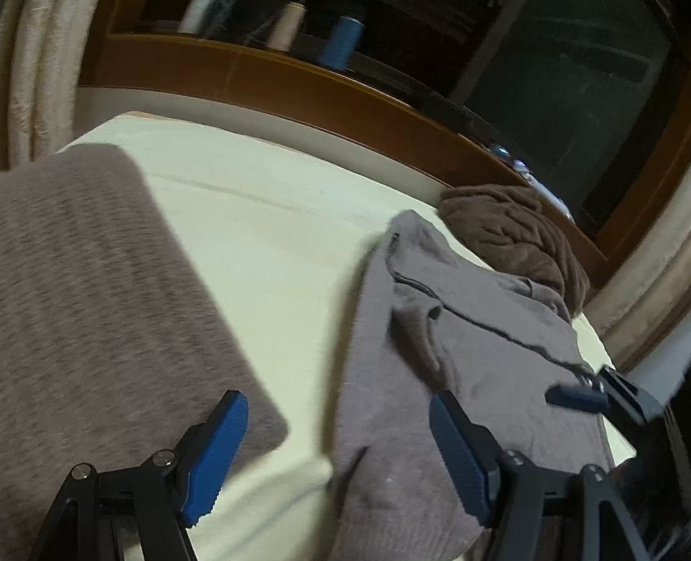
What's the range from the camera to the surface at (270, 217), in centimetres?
roughly 32 cm

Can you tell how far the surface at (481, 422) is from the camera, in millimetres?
roughly 217 mm

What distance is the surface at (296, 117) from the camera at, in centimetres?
roughly 48 cm

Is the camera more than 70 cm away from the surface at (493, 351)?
no

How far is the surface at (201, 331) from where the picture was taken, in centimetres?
roughly 13 cm

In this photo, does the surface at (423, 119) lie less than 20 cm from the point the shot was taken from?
no

